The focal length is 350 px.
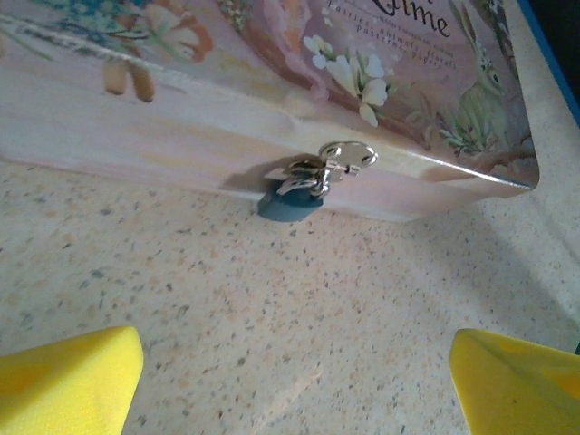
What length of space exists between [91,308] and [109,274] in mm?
15

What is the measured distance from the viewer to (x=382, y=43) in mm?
137

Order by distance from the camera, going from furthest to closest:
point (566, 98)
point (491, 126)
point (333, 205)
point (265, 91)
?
point (566, 98) → point (333, 205) → point (491, 126) → point (265, 91)

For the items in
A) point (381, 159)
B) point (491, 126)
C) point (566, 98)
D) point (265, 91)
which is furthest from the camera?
point (566, 98)

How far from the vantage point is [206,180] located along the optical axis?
0.158 meters

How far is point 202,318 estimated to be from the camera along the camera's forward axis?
16.0 cm

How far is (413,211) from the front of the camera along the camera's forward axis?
21.1 cm

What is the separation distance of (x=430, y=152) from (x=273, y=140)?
6.2cm

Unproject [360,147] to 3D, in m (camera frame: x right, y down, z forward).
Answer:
(0.024, -0.024, 0.120)

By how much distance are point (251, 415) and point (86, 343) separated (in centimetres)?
10.6

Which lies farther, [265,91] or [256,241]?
[256,241]

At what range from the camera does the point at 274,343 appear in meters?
0.175

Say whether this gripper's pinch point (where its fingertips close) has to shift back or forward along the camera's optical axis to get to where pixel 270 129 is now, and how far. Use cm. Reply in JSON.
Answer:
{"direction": "forward", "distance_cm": 1.8}

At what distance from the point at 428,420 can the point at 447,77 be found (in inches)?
7.73

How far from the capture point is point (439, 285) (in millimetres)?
249

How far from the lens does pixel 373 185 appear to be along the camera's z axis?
16.3 cm

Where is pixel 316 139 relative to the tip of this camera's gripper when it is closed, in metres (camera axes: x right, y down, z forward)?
(0.008, -0.060, 0.023)

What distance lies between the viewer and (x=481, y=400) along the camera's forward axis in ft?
0.259

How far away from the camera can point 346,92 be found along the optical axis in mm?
119

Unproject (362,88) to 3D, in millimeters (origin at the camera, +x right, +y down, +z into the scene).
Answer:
(26, -45, 124)

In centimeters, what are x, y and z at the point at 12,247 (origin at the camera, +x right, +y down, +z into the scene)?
(-10.4, 1.2, 13.1)

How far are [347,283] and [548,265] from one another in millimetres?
253

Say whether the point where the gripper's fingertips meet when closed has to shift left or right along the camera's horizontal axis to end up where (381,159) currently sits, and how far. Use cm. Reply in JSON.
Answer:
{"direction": "right", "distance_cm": 3.3}

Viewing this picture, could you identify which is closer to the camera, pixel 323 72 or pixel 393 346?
pixel 323 72

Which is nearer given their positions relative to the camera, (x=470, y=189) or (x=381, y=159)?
(x=381, y=159)

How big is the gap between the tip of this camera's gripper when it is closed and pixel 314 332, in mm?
100
